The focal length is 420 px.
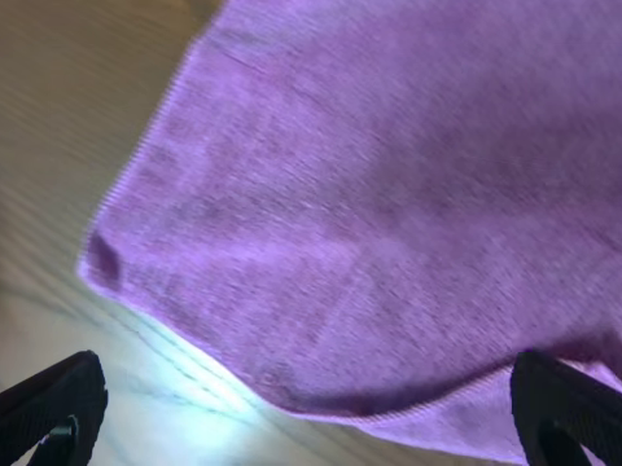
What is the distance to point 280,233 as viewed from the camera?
0.214 metres

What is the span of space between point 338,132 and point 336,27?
0.162ft

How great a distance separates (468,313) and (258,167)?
12.5 centimetres

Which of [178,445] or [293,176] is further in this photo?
[178,445]

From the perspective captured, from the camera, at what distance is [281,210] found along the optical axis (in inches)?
8.37

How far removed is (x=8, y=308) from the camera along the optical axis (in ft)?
0.823

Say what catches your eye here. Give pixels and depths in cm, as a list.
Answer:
- purple cloth (408,194): 20.1 cm

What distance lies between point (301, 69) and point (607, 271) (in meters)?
0.168

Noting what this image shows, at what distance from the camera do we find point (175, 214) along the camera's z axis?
0.731 ft

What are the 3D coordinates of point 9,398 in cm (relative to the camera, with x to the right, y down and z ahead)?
(-5.2, 2.8, 7.1)

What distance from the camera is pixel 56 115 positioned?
0.761ft

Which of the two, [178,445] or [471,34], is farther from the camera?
[178,445]

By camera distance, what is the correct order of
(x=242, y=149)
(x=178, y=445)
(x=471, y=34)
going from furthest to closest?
(x=178, y=445) → (x=242, y=149) → (x=471, y=34)

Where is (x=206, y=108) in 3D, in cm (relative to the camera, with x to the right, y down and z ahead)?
(-5.4, -6.4, 21.5)

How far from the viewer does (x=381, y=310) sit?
208 millimetres

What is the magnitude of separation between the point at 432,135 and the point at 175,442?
216 millimetres

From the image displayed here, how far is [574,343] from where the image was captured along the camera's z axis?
19.3cm

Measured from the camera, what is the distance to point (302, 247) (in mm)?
212
